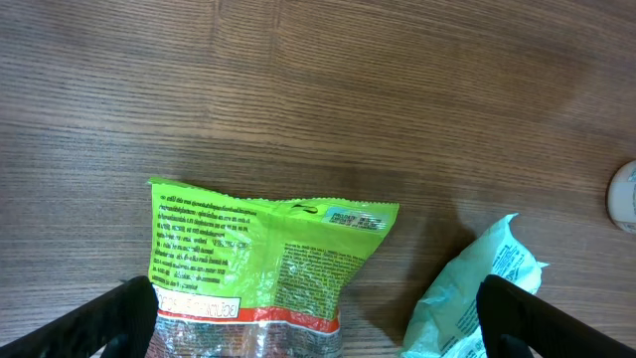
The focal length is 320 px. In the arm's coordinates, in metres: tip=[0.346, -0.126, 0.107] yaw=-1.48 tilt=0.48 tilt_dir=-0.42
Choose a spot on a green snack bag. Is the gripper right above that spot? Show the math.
Green snack bag: pixel (256, 259)
Where the gripper would land: (277, 232)
Gap right in the image ≈ -0.012 m
Gap up in the image ≈ -0.014 m
Image right, in the arm's axes = (cos(yaw), sin(yaw)) = (cos(-1.48), sin(-1.48)) = (0.091, -0.996)
Image up, in the arm's axes = (-sin(yaw), cos(yaw)) = (0.996, 0.091)
Move = gap right × image right + gap up × image up = -0.012 × (0.091, -0.996) + (-0.014) × (0.996, 0.091) = (-0.015, 0.011) m
Goal = tip + move = (0.346, -0.126) + (-0.015, 0.011) = (0.331, -0.115) m
Length of the move = √((-0.015)² + 0.011²) = 0.019 m
Lined up (within 0.02 m)? 0.019 < 0.02, so yes
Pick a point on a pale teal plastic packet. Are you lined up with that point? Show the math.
Pale teal plastic packet: pixel (444, 331)
Where the gripper would land: (277, 232)
Gap right in the image ≈ 0.111 m
Gap up in the image ≈ -0.072 m
Image right, in the arm's axes = (cos(yaw), sin(yaw)) = (cos(-1.48), sin(-1.48)) = (0.091, -0.996)
Image up, in the arm's axes = (-sin(yaw), cos(yaw)) = (0.996, 0.091)
Move = gap right × image right + gap up × image up = 0.111 × (0.091, -0.996) + (-0.072) × (0.996, 0.091) = (-0.062, -0.117) m
Goal = tip + move = (0.346, -0.126) + (-0.062, -0.117) = (0.284, -0.243) m
Length of the move = √((-0.062)² + (-0.117)²) = 0.132 m
Lined up (within 0.02 m)? 0.132 ≥ 0.02, so no
